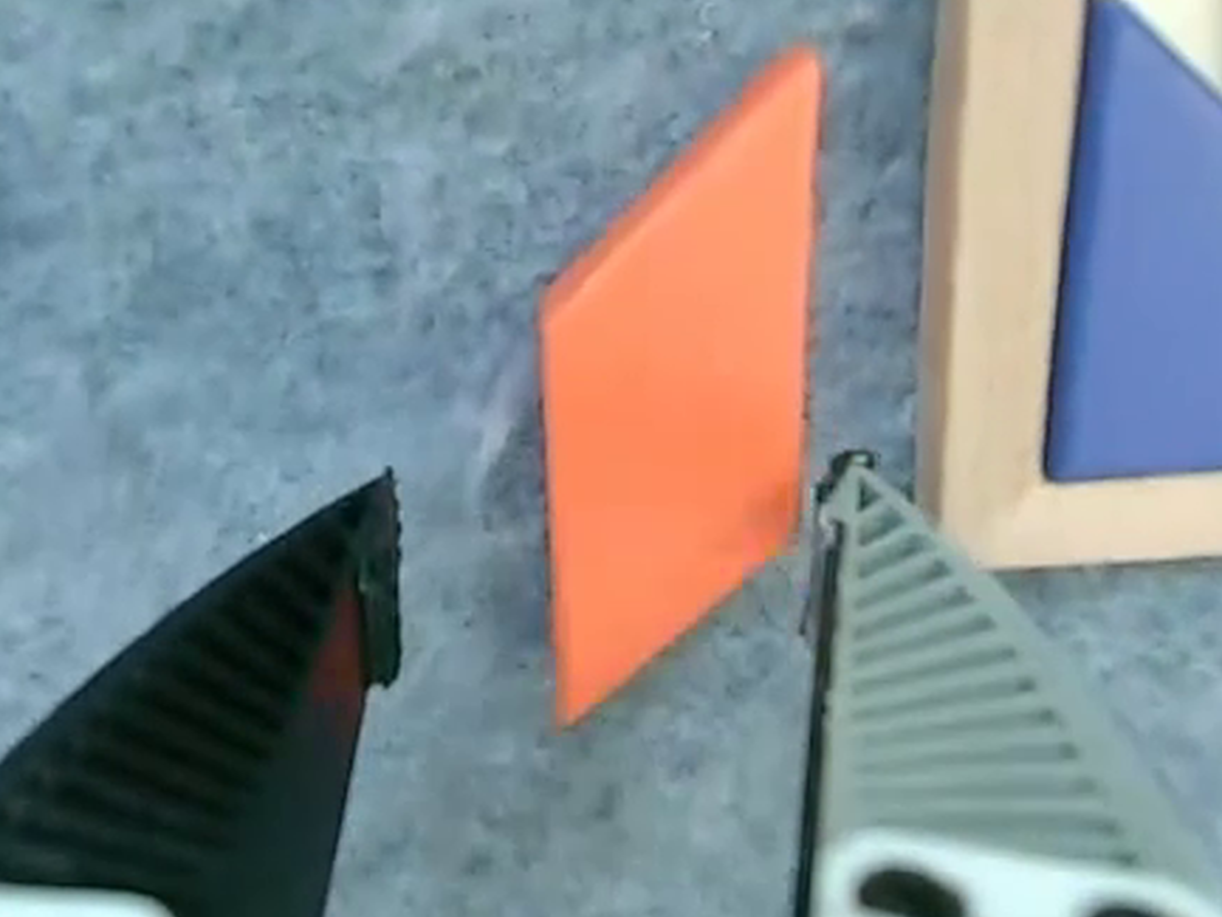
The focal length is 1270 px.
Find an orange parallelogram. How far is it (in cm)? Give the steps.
Pixel: (684, 387)
Edges: (540, 380), (805, 391)
Apparent size = sqrt((805 - 540)^2 + (391 - 380)^2) = 265 px
Physical size ≈ 2.6 cm
Depth = focal length * physical size / apparent size = 1270 * 2.6 / 265 = 12.5 cm
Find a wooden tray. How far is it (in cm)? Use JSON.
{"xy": [1006, 77], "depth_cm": 11.1}
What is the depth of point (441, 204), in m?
0.13
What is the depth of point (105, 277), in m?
0.13
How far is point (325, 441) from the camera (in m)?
0.14
